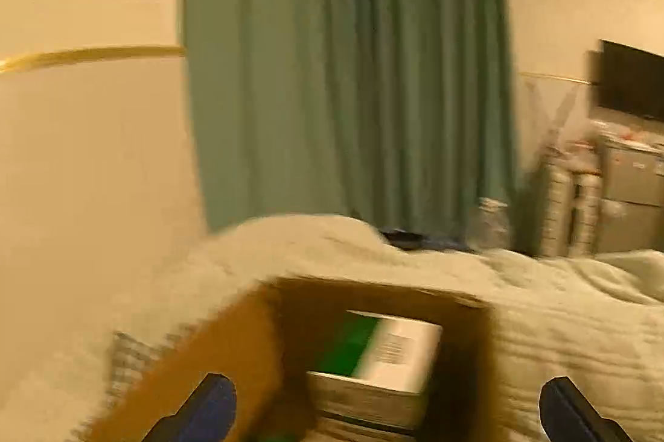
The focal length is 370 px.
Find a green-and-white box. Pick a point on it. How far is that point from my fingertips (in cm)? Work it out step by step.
Where the fingertips would meet: pixel (387, 368), depth ≈ 13.1 cm
Green-and-white box: pixel (369, 386), depth ≈ 26.2 cm
Forward = object depth − fingertip depth = 26.2 − 13.1 = 13.1 cm
Right of the fingertips ≈ -1.3 cm
Down from the fingertips ≈ 4.9 cm
Straight-line distance = √(forward² + right² + down²) = √(13.1² + (-1.3)² + 4.9²) = 14.0 cm
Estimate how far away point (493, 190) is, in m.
2.145
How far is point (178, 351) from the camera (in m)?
0.229
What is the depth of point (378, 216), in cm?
240.6
